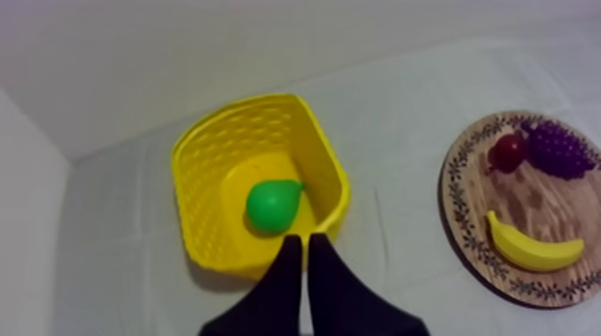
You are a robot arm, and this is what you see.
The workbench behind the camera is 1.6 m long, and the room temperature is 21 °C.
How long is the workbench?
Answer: 1.6 m
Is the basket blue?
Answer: No, the basket is yellow.
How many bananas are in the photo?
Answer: There is one banana.
Now find how far the point at [57, 142] is from the pear seen at [273, 203].
Answer: around 19.9 inches
The point at [307, 159] and the point at [513, 230]: which one is nearer to the camera?
Answer: the point at [513, 230]
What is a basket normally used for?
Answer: Holding or carrying things
